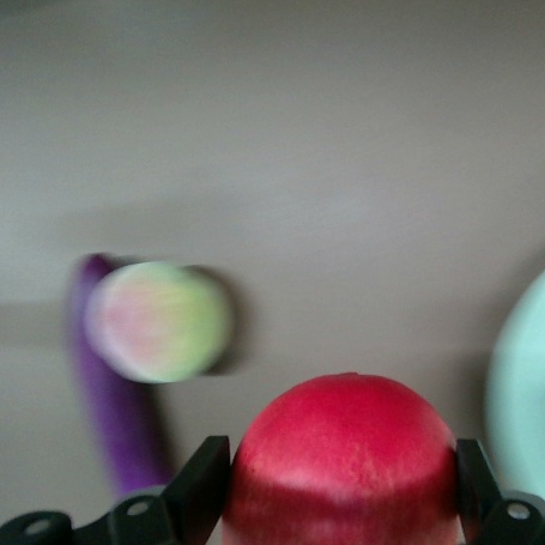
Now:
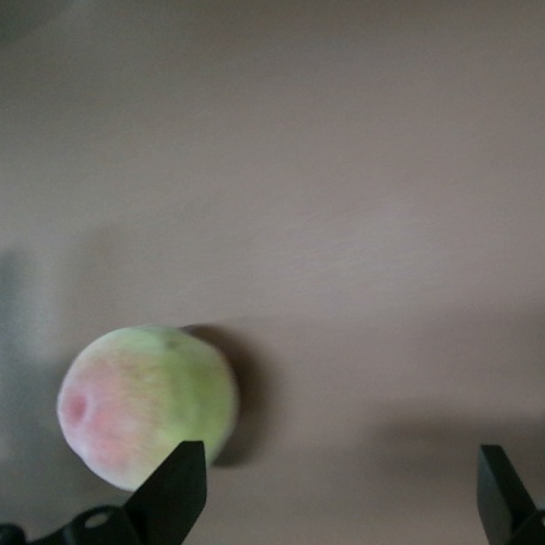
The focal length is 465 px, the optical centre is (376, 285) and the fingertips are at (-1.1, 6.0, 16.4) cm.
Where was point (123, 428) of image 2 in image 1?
[148, 335]
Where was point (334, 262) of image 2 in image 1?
[308, 231]
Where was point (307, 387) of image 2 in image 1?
[278, 319]
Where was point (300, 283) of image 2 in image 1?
[280, 243]
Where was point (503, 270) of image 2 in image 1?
[430, 249]
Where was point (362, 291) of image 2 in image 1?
[327, 254]
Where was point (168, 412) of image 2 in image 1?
[179, 328]
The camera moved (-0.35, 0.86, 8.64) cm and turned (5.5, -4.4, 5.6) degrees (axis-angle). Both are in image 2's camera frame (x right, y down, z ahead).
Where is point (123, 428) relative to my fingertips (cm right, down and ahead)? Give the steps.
In image 1: (148, 335)
Lens distortion: small
With the camera's turn undone = (148, 335) rotated by (-5.5, 4.4, -5.6) degrees = (195, 398)
Disparity in x = 195 - 123 = 72 px
Pixels from centre = 195 - 376 = -181 px
Depth = (focal length · move right - pixels from centre · move ahead) / disparity = (465 · (-0.35) - (-181) · 8.64) / 72 = (-162.75 - (-1563.84)) / 72 = 1401.09 / 72 = 19.5 cm
Right of the camera = (x - centre x) · depth / focal length = (123 - 376) · 19.5 / 465 = -10.6 cm
Down from the camera = (y - centre y) · depth / focal length = (428 - 285) · 19.5 / 465 = 6.0 cm
Offset = (right, down, depth) - fingertips = (-10.6, 6.0, 19.5) - (-1.1, 6.0, 16.4) = (-9.5, 0.0, 3.1) cm
If I closed now, would that point be between the fingertips? no
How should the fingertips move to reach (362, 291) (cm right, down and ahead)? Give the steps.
In image 1: (327, 254)
Lens distortion: small
With the camera's turn undone = (327, 254) rotated by (-5.5, 4.4, -5.6) degrees = (362, 302)
Disparity in y = 302 - 291 = 11 px
Pixels from centre = 302 - 285 = 17 px
Depth = (focal length · move down - pixels from centre · move ahead) / disparity = (465 · 0.86 - 17 · 8.64) / 11 = (399.9 - 146.88) / 11 = 253.02 / 11 = 23.0 cm
Right of the camera = (x - centre x) · depth / focal length = (362 - 376) · 23.0 / 465 = -0.7 cm
Down from the camera = (y - centre y) · depth / focal length = (291 - 285) · 23.0 / 465 = 0.3 cm
Offset = (right, down, depth) - fingertips = (-0.7, 0.3, 23.0) - (-1.1, 6.0, 16.4) = (0.4, -5.7, 6.6) cm
If I closed now, would that point be between the fingertips? no
